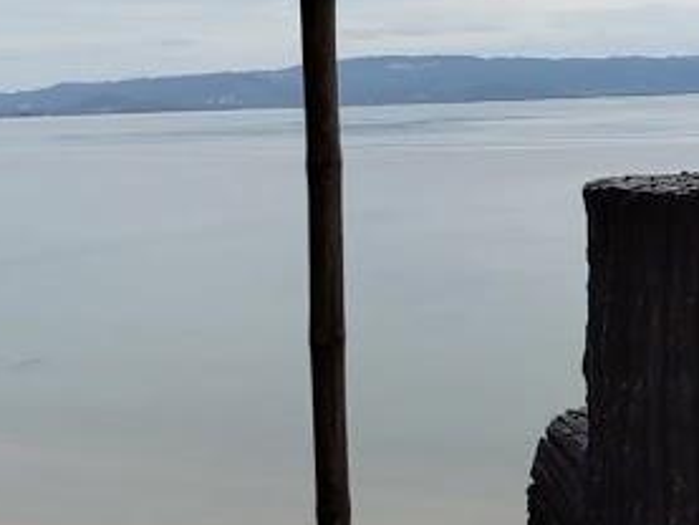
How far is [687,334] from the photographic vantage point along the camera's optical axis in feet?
4.71

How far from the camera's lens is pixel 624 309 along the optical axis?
57.9 inches

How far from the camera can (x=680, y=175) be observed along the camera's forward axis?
5.06 feet

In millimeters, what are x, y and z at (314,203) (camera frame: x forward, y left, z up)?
(2883, 66, 113)

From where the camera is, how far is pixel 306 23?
2.81 meters

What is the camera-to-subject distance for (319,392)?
2.92 m

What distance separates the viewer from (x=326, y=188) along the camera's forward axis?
288 centimetres

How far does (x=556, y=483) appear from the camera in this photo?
1895mm

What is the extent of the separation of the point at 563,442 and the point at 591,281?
18.2 inches

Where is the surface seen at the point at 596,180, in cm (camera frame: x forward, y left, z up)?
(152, -25, 8)

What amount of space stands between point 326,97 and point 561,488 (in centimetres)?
115

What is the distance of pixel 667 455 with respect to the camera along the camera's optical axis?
4.78 feet

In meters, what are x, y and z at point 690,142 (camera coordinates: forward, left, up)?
(32.76, -7.54, 2.66)

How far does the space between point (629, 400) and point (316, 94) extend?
145cm

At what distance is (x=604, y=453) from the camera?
4.94ft
